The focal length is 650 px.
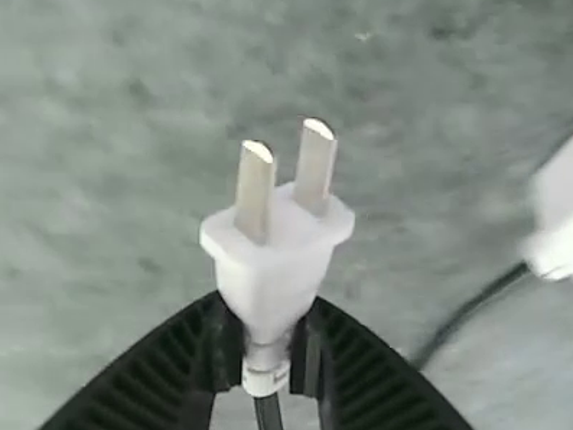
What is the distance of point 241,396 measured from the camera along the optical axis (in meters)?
0.201

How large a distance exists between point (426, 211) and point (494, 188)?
0.017 meters

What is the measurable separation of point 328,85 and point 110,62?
49 mm

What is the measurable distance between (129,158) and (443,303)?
89mm

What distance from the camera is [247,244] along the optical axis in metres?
0.111

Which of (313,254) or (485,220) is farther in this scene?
(485,220)

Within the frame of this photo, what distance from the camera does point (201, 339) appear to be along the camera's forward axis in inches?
4.47

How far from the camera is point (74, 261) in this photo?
0.180 m

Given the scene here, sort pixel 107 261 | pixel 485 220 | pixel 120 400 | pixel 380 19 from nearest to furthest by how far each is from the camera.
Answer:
pixel 120 400
pixel 380 19
pixel 485 220
pixel 107 261

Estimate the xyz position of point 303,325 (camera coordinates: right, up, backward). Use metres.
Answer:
(0.003, -0.021, -0.121)

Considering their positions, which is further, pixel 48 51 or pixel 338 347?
pixel 48 51

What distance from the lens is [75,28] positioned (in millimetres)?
142

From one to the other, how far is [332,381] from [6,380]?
144 mm

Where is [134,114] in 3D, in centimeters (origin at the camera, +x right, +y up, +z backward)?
(-3.5, 2.3, -15.2)

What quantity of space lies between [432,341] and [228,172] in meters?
0.073

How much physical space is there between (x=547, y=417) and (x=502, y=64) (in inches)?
4.34

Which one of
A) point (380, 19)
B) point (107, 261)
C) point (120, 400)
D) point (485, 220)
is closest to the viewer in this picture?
point (120, 400)

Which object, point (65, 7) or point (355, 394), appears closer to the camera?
point (355, 394)

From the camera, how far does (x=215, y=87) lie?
0.145 meters

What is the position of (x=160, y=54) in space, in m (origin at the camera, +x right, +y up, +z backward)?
(-0.027, 0.035, -0.143)

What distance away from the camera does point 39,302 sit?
190mm

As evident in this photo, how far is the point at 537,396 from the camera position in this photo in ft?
0.604

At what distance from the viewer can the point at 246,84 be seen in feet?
0.473
